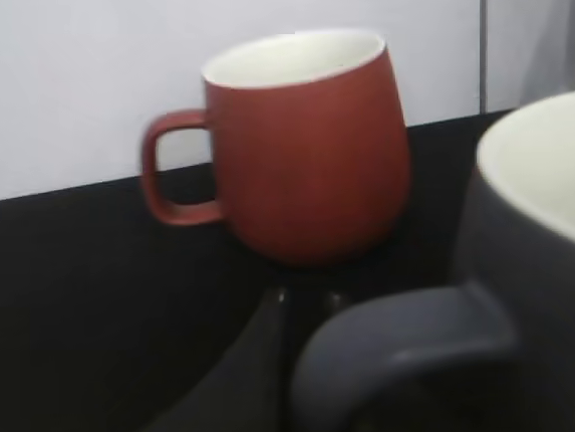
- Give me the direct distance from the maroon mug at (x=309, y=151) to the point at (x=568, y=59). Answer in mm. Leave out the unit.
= 214
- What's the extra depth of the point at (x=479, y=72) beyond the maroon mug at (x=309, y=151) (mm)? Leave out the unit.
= 122
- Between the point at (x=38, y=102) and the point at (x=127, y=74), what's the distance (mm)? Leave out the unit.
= 55
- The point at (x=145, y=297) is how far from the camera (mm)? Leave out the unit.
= 206
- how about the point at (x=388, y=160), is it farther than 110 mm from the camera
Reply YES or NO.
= YES
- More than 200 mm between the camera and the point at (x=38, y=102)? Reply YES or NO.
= YES
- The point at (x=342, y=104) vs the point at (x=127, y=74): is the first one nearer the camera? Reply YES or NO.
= YES
